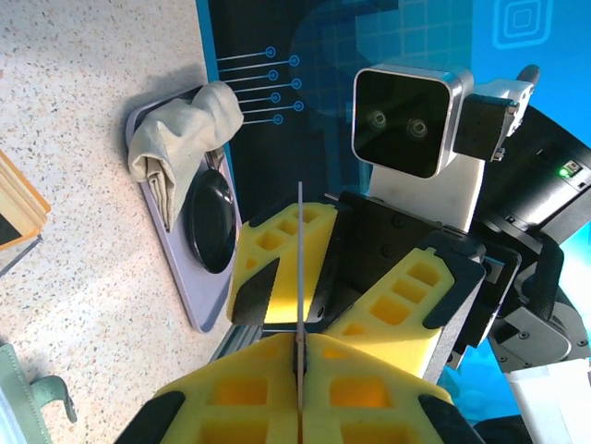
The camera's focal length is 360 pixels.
Input: Would the gripper's fingertips need to travel more than 67 centimetres in a straight line to reach the grey tray @ (201,289)?
Output: Nope.
Input: What vertical direction in the picture is the black dish @ (208,208) from the grey tray @ (201,289), up or down?
Output: Up.
Input: is the cloth @ (179,131) on the right of the claw?
Output: Nope.
Input: In the picture, does the black dish @ (208,208) sit to the left or to the right of the jaws of the gripper?
Output: Left.
Input: Which direction on screen, down or up, brings the cloth @ (179,131) to the grey tray @ (201,289)?
Output: Down.
